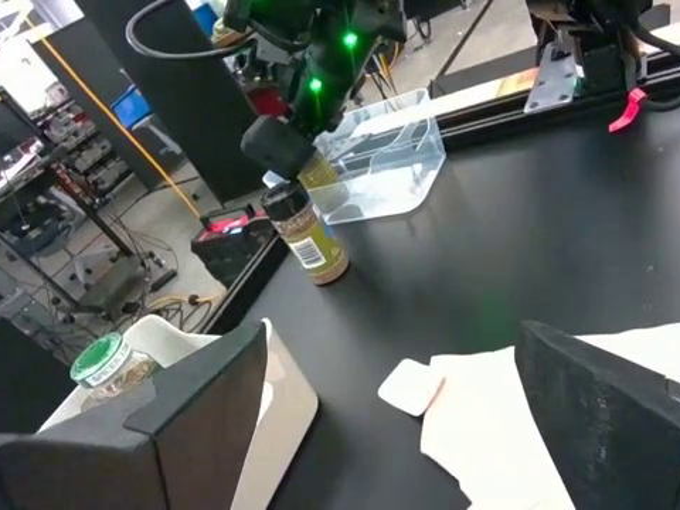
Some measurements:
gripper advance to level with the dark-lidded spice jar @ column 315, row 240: 33 cm.
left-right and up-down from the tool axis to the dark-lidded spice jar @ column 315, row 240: 5 cm to the left; 8 cm down.
